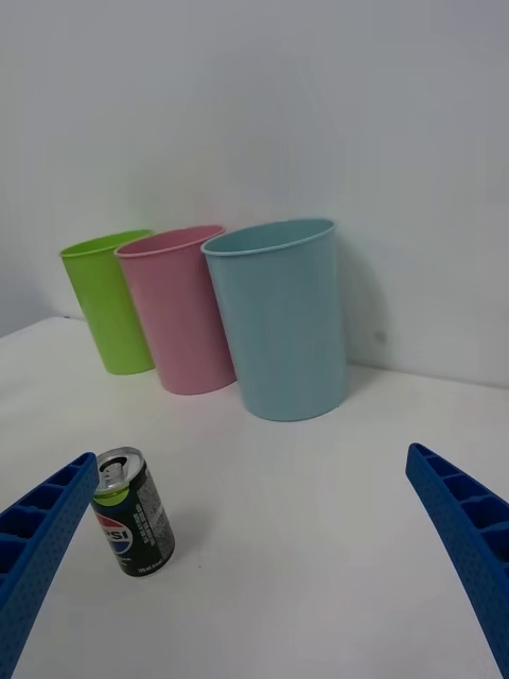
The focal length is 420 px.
* **3D distance between the surface at (40, 205) and the surface at (147, 223):** 35.4 centimeters.
* **distance from camera to the surface at (40, 205):** 94.4 centimeters.
* **the surface at (100, 32) depth estimate:** 63.8 centimeters.
